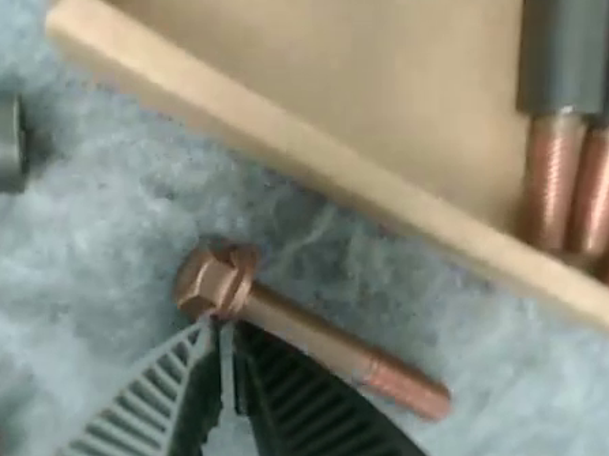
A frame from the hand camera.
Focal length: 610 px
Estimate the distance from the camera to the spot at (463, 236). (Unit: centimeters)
11.0 centimeters
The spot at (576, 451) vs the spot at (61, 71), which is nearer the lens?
the spot at (61, 71)
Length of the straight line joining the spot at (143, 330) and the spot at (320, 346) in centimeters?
3.9 centimeters
